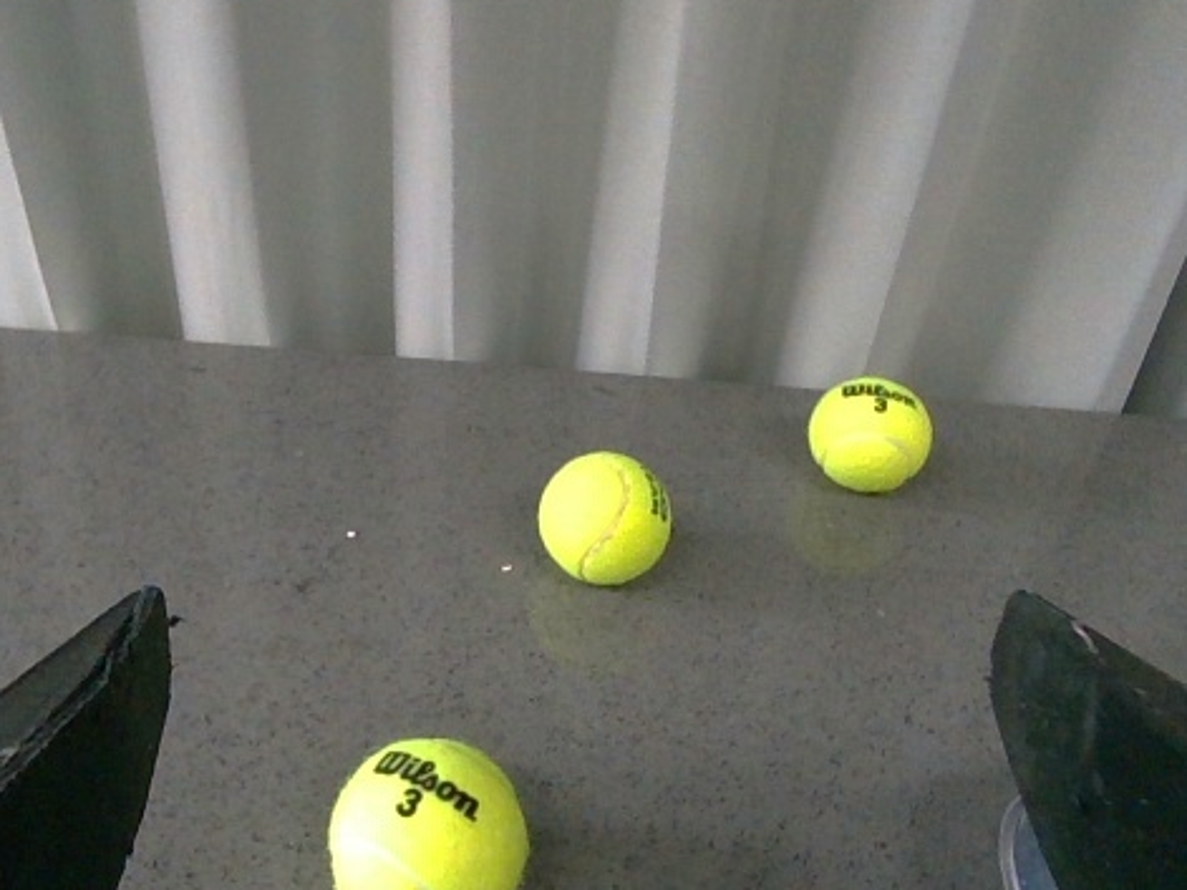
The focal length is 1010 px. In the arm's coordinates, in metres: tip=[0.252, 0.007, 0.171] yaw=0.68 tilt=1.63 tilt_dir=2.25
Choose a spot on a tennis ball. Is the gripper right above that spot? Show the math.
Tennis ball: at (427, 823)
Going straight down, the gripper lands: below the image
Offset right in the image ≈ -0.020 m
Offset up in the image ≈ 0.155 m
Image right, in the arm's axes = (cos(yaw), sin(yaw)) = (cos(0.68), sin(0.68)) = (0.778, 0.629)
Image up, in the arm's axes = (-sin(yaw), cos(yaw)) = (-0.629, 0.778)
Move = offset right × image right + offset up × image up = -0.020 × (0.778, 0.629) + 0.155 × (-0.629, 0.778) = (-0.113, 0.108) m
Goal = tip + move = (0.252, 0.007) + (-0.113, 0.108) = (0.139, 0.115) m
Distance to move = √((-0.113)² + 0.108²) = 0.156 m
Lined up (within 0.02 m)? 0.156 ≥ 0.02, so no
